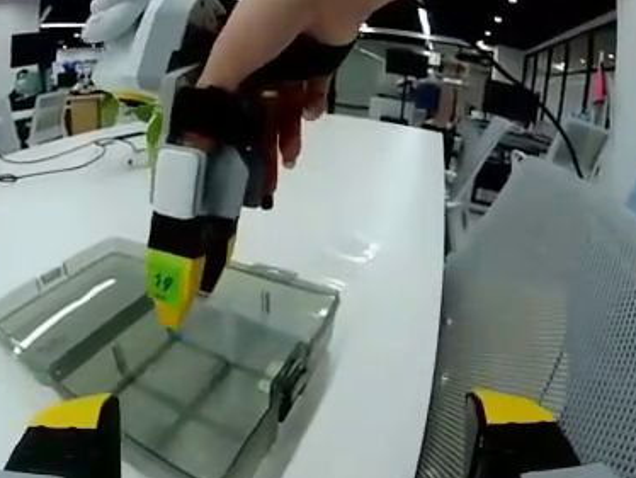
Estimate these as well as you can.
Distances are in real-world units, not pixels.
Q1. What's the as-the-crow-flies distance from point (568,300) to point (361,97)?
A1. About 5644 mm.

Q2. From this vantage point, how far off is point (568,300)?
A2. About 205 mm.

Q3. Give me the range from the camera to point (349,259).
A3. About 391 mm.

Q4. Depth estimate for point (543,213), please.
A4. About 272 mm.

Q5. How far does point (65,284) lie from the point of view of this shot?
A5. About 240 mm.

